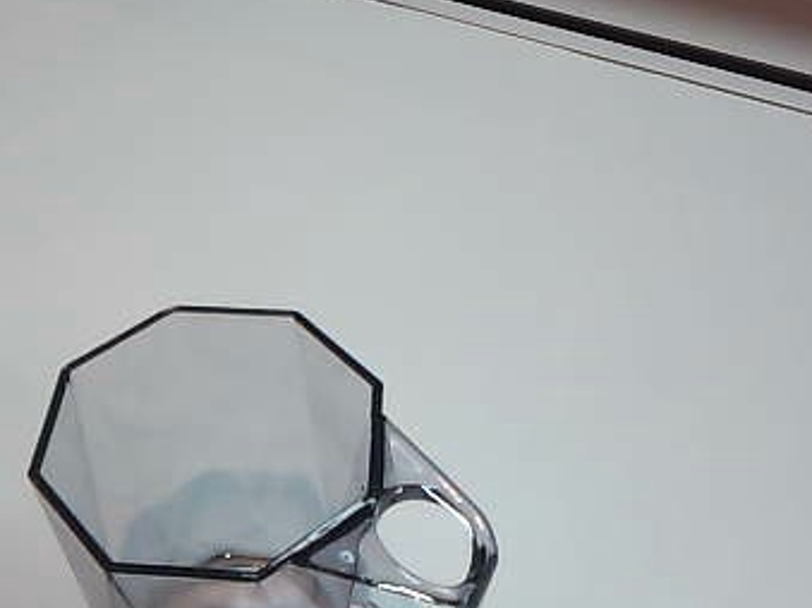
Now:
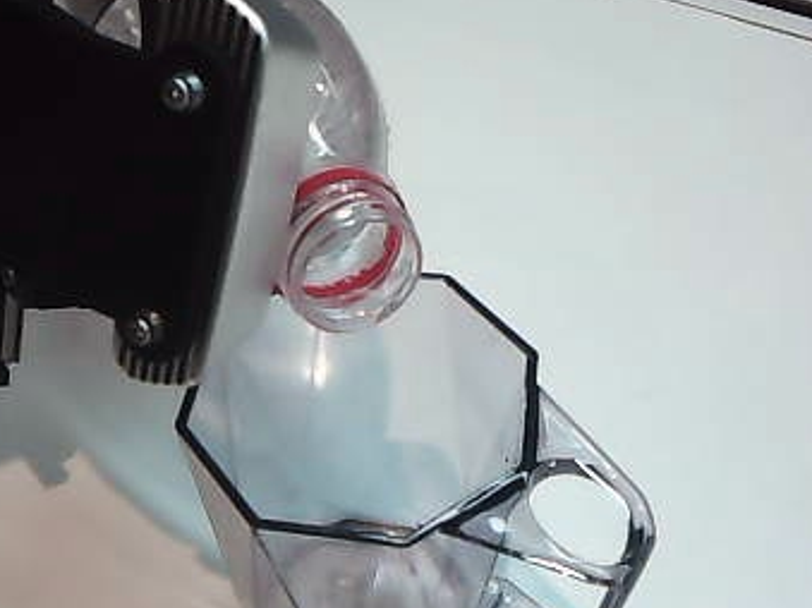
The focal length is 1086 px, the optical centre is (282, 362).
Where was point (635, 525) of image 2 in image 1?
[478, 544]
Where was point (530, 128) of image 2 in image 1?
[384, 160]
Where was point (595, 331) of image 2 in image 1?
[451, 355]
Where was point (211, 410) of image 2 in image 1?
[68, 452]
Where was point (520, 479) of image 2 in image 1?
[368, 507]
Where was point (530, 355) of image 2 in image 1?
[375, 386]
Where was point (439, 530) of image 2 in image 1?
[290, 562]
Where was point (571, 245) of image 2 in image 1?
[426, 273]
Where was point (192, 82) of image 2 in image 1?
moved
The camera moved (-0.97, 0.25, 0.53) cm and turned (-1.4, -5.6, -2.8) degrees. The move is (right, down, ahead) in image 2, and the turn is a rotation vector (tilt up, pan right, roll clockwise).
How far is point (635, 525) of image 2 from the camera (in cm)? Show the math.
Match in image 1: (478, 544)
Lens distortion: small
With the camera's turn undone = (478, 544) rotated by (1.4, 5.6, 2.8) degrees = (580, 533)
Disparity in x = 580 - 635 = -55 px
Pixels from centre = 580 - 282 = 298 px
Depth = (focal length * move right - pixels from centre * move ahead) / disparity = (1086 * (-0.97) - 298 * 0.53) / (-55) = (-1053.42 - 157.94) / (-55) = -1211.36 / (-55) = 22.0 cm
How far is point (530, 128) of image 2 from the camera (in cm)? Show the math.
Match in image 1: (384, 160)
Lens distortion: small
With the camera's turn undone = (384, 160) rotated by (1.4, 5.6, 2.8) degrees = (504, 137)
Disparity in x = 504 - 530 = -26 px
Pixels from centre = 504 - 282 = 222 px
Depth = (focal length * move right - pixels from centre * move ahead) / disparity = (1086 * (-0.97) - 222 * 0.53) / (-26) = (-1053.42 - 117.66) / (-26) = -1171.08 / (-26) = 45.0 cm
